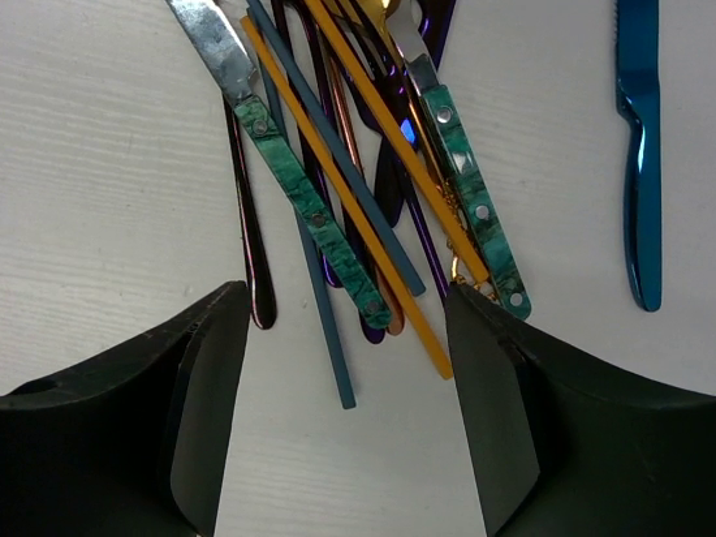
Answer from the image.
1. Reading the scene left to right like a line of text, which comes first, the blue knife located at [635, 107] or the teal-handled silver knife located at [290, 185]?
the teal-handled silver knife
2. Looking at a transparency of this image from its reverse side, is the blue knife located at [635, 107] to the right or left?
left
